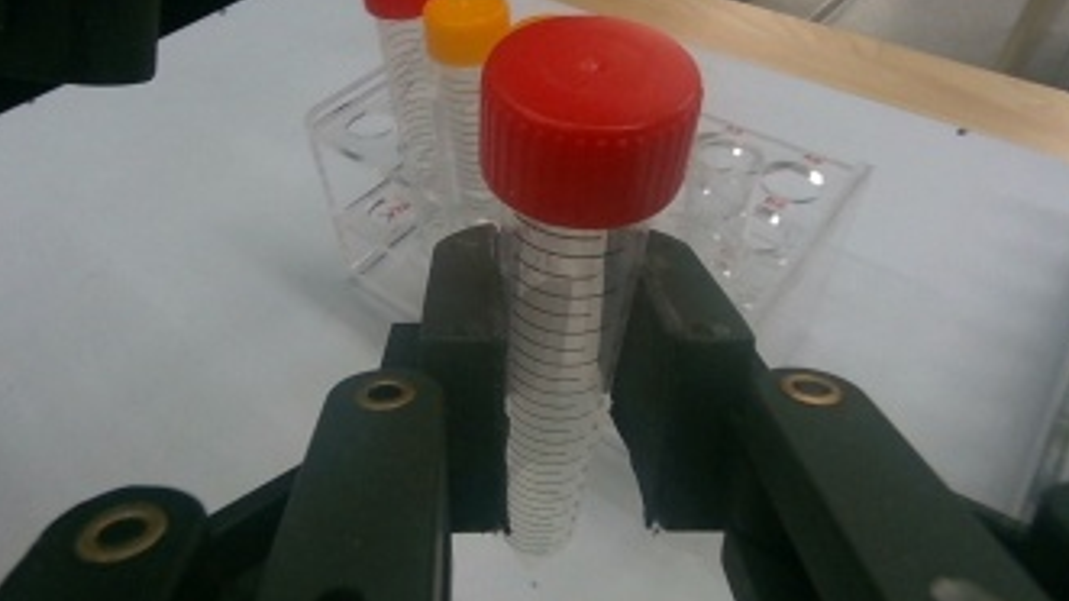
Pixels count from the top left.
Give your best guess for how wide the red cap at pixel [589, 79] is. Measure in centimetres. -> My estimate is 1.9 centimetres.
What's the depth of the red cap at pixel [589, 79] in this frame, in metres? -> About 0.060 metres from the camera.
